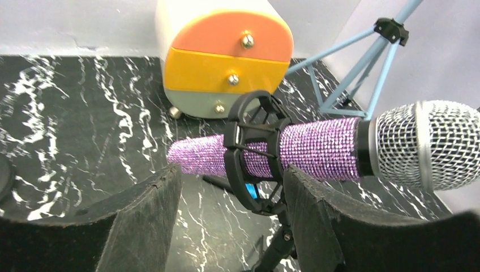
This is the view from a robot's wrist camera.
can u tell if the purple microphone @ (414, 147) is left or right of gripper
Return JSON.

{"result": "right"}

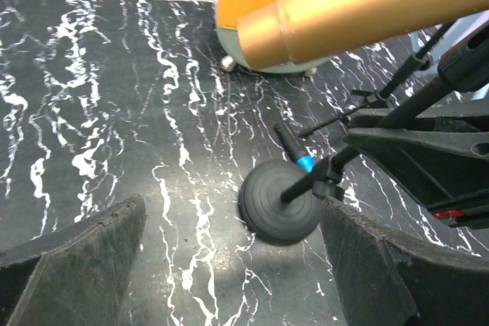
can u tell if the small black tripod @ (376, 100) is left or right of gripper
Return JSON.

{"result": "right"}

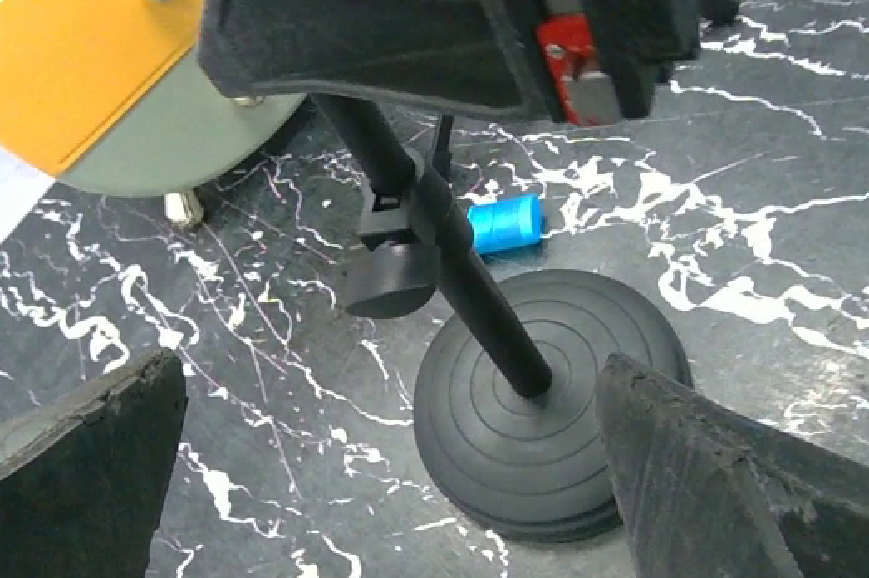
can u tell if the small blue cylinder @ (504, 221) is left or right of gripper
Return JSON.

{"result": "right"}

